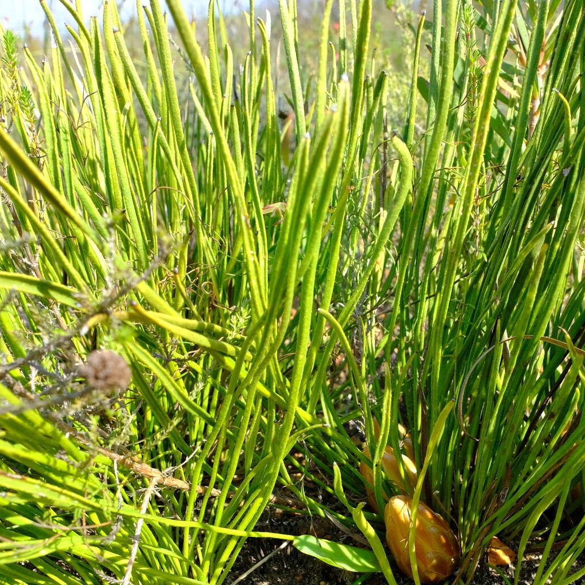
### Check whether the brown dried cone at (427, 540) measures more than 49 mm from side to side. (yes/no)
no

